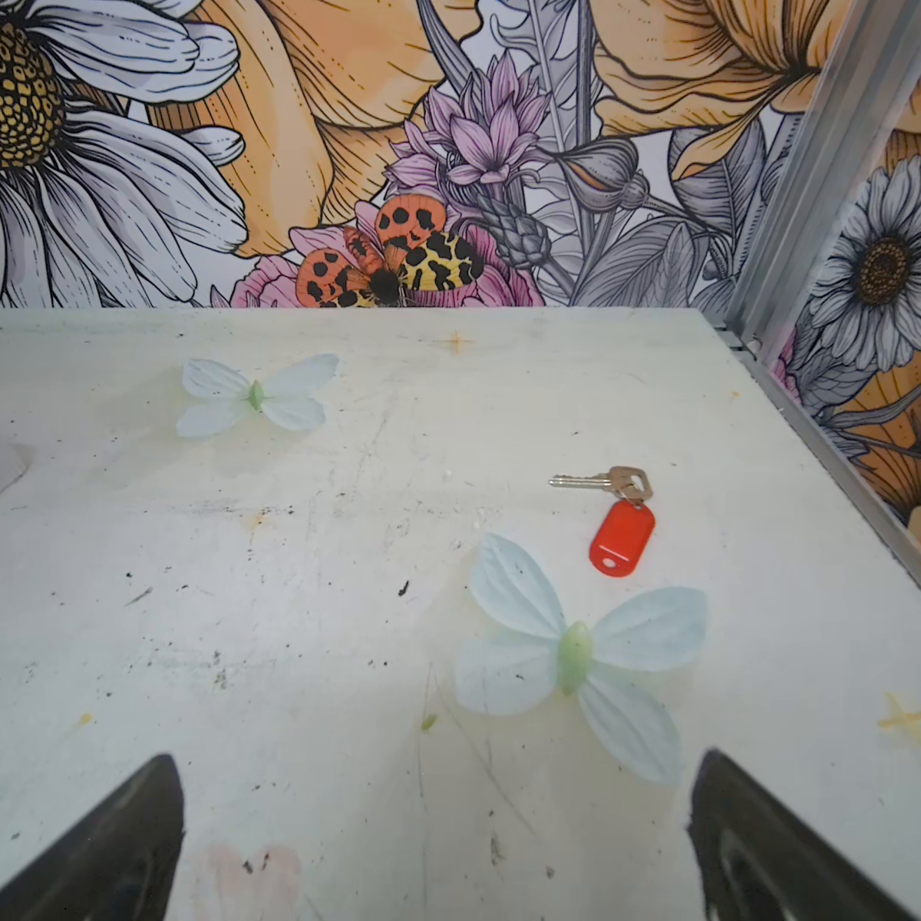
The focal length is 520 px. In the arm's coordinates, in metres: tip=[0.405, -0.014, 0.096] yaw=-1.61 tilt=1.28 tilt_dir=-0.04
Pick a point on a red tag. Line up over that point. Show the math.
Red tag: at (619, 519)
Spot straight below the gripper: (439, 890)
Gap right in the image ≈ 0.090 m
Gap up in the image ≈ 0.141 m
Image right, in the arm's axes = (cos(yaw), sin(yaw)) = (cos(-1.61), sin(-1.61)) = (-0.039, -0.999)
Image up, in the arm's axes = (-sin(yaw), cos(yaw)) = (0.999, -0.039)
Move = gap right * image right + gap up * image up = 0.090 * (-0.039, -0.999) + 0.141 * (0.999, -0.039) = (0.137, -0.095) m
Target = tip + move = (0.405, -0.014) + (0.137, -0.095) = (0.542, -0.109) m
Length of the move = sqrt(0.137^2 + (-0.095)^2) = 0.167 m
Lined up to begin with (within 0.02 m)? 0.167 >= 0.02, so no
